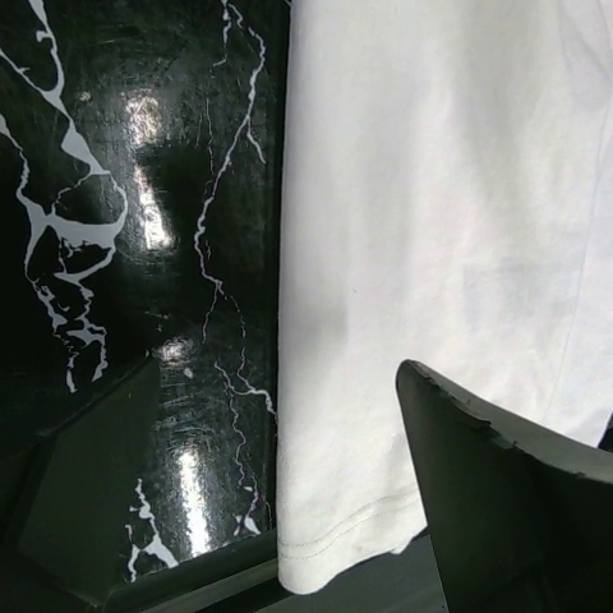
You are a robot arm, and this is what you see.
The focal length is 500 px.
Looking down the gripper's axis, the fingertips are behind the white cloth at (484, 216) by 5.9 centimeters.
In this image, the white cloth sits on the gripper's right.
